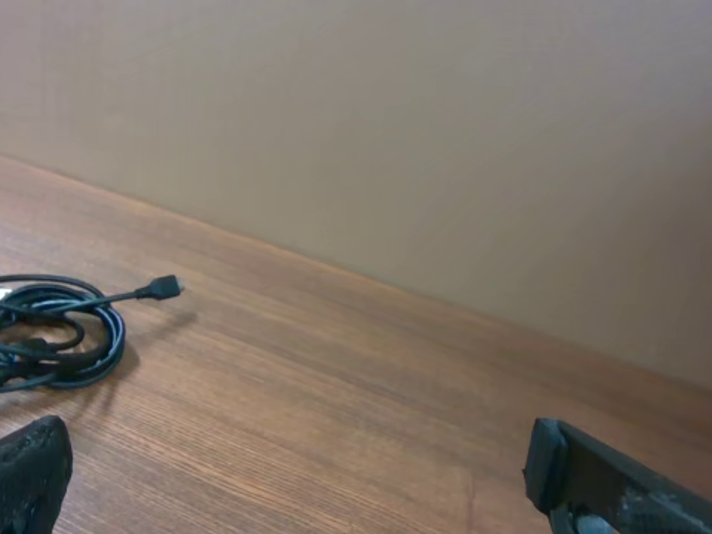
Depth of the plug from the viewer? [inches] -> 16.5
